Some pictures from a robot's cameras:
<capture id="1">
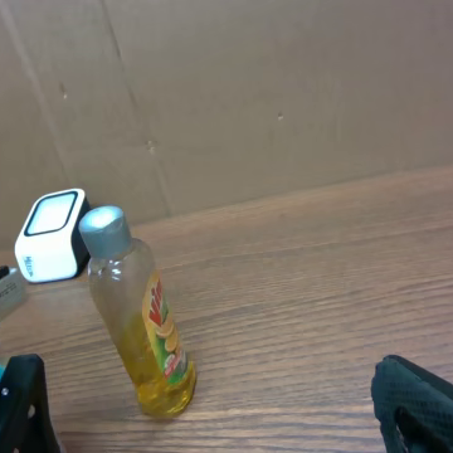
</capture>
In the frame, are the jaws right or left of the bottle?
Right
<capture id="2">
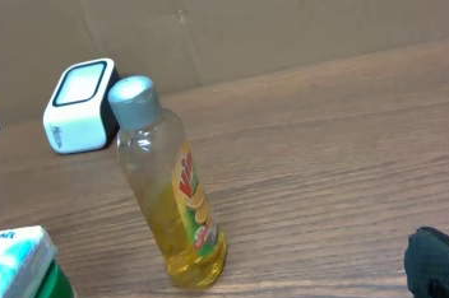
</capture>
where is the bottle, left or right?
Left
